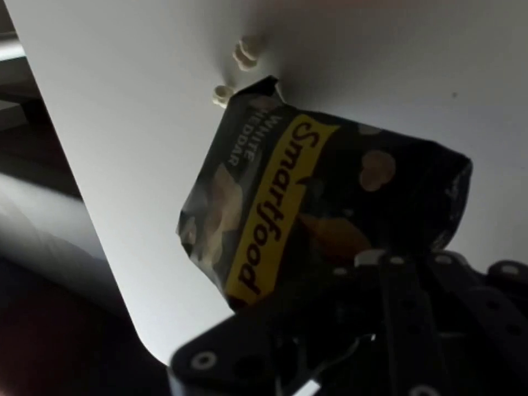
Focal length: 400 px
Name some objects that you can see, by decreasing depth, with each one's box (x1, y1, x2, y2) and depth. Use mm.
white popcorn piece: [212, 85, 234, 108]; 294 mm
white popcorn piece: [233, 43, 257, 72]; 258 mm
white popcorn piece: [239, 36, 263, 62]; 253 mm

